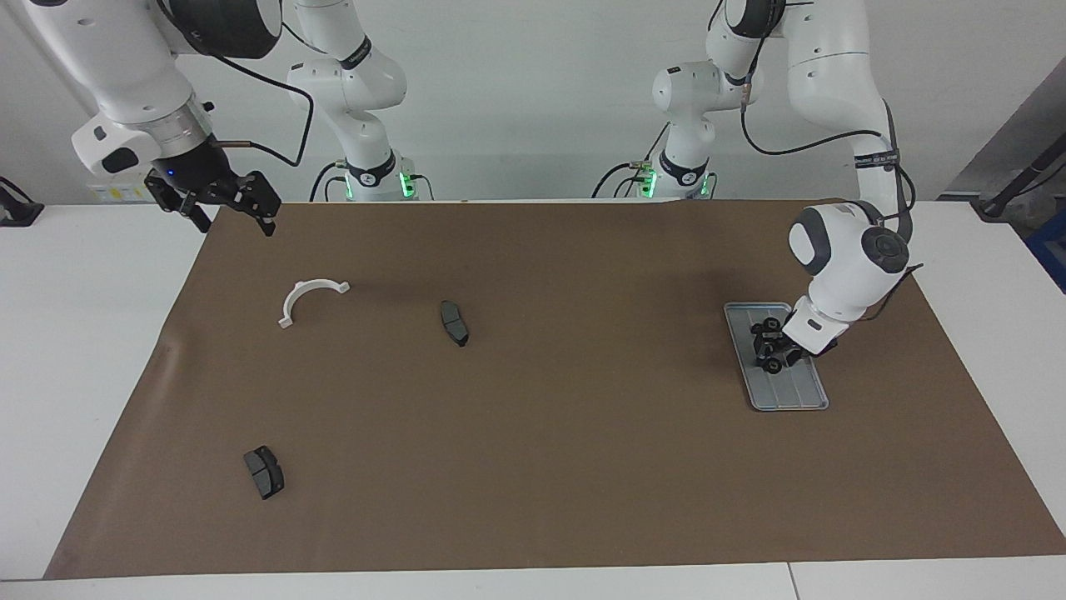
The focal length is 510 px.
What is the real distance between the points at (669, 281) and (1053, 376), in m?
0.754
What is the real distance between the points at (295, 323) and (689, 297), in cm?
81.4
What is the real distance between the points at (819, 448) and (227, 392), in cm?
107.0
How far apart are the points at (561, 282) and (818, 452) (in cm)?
57.4
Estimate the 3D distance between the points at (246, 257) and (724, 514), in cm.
108.2
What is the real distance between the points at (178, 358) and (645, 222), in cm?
101.5
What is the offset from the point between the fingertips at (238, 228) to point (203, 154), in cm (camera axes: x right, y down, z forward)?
3.9, -6.6, -13.8
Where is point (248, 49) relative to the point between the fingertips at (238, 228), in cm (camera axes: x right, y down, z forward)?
11.3, -16.6, -17.8
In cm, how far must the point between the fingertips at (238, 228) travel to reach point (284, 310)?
34.4
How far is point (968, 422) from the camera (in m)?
0.939
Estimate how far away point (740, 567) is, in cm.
78.5
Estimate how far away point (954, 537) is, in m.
0.823
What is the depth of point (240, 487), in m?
0.841
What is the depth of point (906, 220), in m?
0.778
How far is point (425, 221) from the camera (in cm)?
120.8
